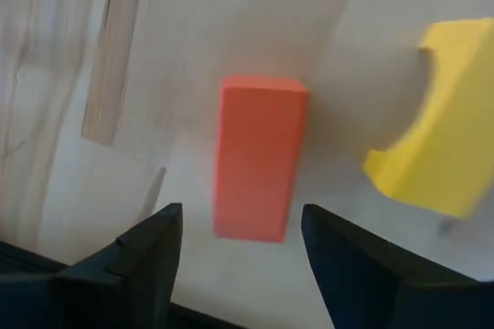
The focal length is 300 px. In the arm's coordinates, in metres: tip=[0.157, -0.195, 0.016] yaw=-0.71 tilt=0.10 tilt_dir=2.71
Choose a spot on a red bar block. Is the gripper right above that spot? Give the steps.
Red bar block: pixel (259, 157)
Where the gripper would land: (248, 214)
Error right in the picture ~ 0.003 m
Error up in the picture ~ 0.022 m
Picture right, in the arm's axes = (cos(yaw), sin(yaw)) = (cos(-0.71), sin(-0.71)) = (0.758, -0.652)
Picture up, in the arm's axes = (-sin(yaw), cos(yaw)) = (0.652, 0.758)
Move = error right * picture right + error up * picture up = 0.003 * (0.758, -0.652) + 0.022 * (0.652, 0.758) = (0.017, 0.015) m
New position = tip + move = (0.157, -0.195) + (0.017, 0.015) = (0.174, -0.180) m
Distance to move = sqrt(0.017**2 + 0.015**2) = 0.023 m
Lined up (within 0.02 m)? 0.023 >= 0.02, so no
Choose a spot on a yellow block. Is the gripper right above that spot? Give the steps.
Yellow block: pixel (446, 119)
Where the gripper would land: (248, 214)
Error right in the picture ~ 0.063 m
Error up in the picture ~ 0.037 m
Picture right, in the arm's axes = (cos(yaw), sin(yaw)) = (cos(-0.71), sin(-0.71)) = (0.758, -0.652)
Picture up, in the arm's axes = (-sin(yaw), cos(yaw)) = (0.652, 0.758)
Move = error right * picture right + error up * picture up = 0.063 * (0.758, -0.652) + 0.037 * (0.652, 0.758) = (0.072, -0.013) m
New position = tip + move = (0.157, -0.195) + (0.072, -0.013) = (0.229, -0.208) m
Distance to move = sqrt(0.072**2 + (-0.013)**2) = 0.073 m
Lined up (within 0.02 m)? 0.073 >= 0.02, so no
